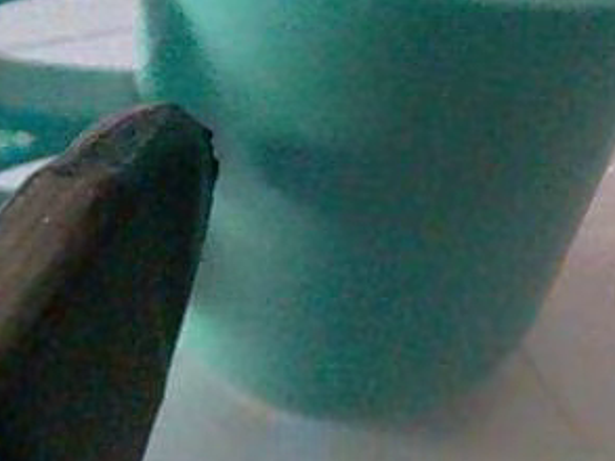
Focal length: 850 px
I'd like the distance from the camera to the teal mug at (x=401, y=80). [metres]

0.095 m

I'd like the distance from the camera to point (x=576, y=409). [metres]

0.159 m

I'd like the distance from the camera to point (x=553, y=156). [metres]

0.109 m

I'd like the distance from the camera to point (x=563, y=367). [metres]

0.166 m

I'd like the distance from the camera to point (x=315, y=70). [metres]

0.097 m

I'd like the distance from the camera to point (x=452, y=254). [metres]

0.117 m

